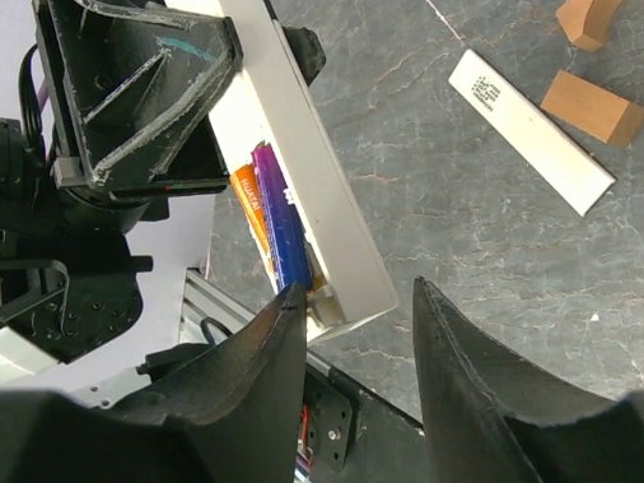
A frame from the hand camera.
how much distance between gripper fingers and the white strip seen at [531, 131]
[cm] Answer: My estimate: 25.0 cm.
